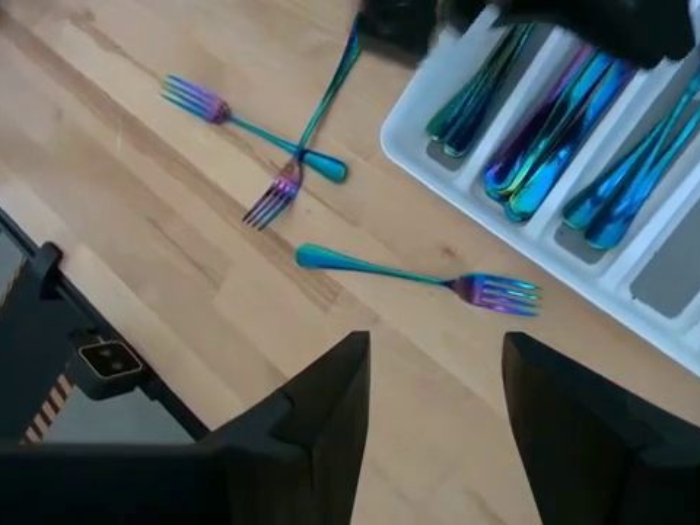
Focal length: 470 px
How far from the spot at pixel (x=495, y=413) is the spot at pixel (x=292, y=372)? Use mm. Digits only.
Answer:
172
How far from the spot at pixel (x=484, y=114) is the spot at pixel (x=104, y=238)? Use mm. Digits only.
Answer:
400
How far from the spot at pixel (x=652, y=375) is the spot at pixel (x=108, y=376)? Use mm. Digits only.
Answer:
439
